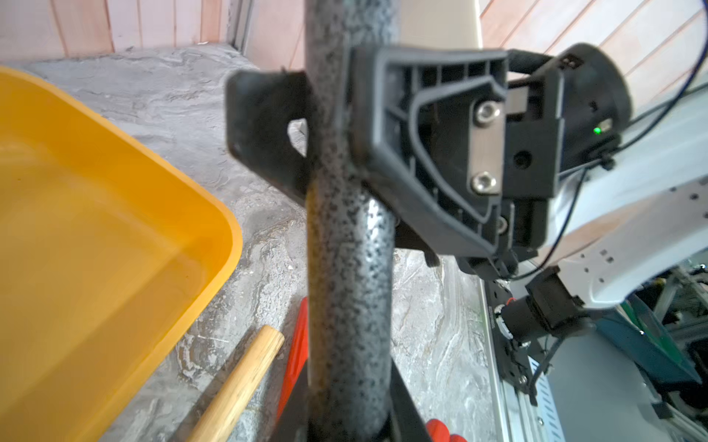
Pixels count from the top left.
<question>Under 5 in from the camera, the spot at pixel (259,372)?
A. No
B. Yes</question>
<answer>A</answer>
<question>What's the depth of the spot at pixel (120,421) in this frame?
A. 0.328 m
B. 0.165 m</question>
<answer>B</answer>
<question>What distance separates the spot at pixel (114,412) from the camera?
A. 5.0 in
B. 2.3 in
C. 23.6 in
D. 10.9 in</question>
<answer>A</answer>
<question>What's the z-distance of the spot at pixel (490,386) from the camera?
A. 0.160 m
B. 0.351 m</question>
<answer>B</answer>
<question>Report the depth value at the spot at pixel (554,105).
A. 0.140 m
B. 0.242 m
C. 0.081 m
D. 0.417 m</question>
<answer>C</answer>
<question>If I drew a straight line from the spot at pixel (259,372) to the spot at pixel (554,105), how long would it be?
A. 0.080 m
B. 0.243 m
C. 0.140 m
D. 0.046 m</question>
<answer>B</answer>
